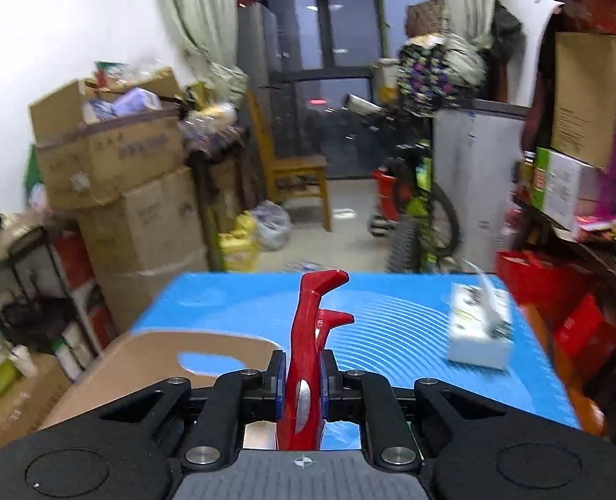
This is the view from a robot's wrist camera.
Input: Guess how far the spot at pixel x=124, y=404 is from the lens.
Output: 7.0 centimeters.
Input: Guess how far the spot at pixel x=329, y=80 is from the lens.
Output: 278.7 centimeters.
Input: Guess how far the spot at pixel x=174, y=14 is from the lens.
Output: 150.2 centimeters.
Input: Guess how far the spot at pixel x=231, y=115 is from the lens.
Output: 160.7 centimeters.
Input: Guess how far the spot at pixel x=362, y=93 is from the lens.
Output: 281.2 centimeters.
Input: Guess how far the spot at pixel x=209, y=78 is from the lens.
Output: 164.9 centimeters.
